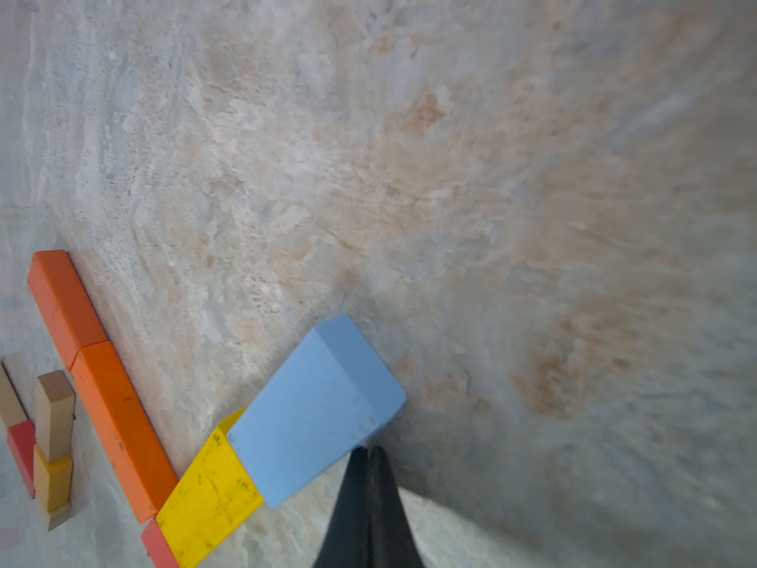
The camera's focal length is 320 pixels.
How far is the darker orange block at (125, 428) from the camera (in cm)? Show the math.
Real span ≈ 2.7 cm
Edges: (101, 440), (147, 418)
Span in pixels = √((147 - 101)² + (440 - 418)²) = 51 px
Depth = focal length × real span / span in pixels = 320 × 2.7 / 51 = 16.9 cm
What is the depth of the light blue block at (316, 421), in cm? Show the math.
Real span ≈ 2.8 cm
Edges: (278, 370), (342, 456)
Span in pixels = √((342 - 278)² + (456 - 370)²) = 107 px
Depth = focal length × real span / span in pixels = 320 × 2.8 / 107 = 8.4 cm
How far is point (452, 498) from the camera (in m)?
0.09
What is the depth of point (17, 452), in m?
0.29
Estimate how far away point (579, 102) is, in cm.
6.0
